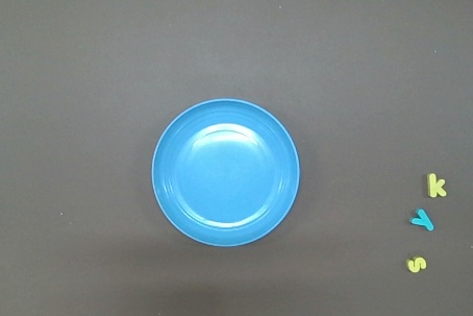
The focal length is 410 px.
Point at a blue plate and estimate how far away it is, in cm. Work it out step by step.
Position in the image: (226, 172)
Edges: (151, 173), (299, 173)
Apparent span = 299 − 151 = 148 px
Physical span ≈ 19.7 cm
Depth = focal length × physical span / apparent span = 410 × 19.7 / 148 = 54.6 cm
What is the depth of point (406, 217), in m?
0.563
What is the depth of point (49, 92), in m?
0.557
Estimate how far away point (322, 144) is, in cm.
55.5
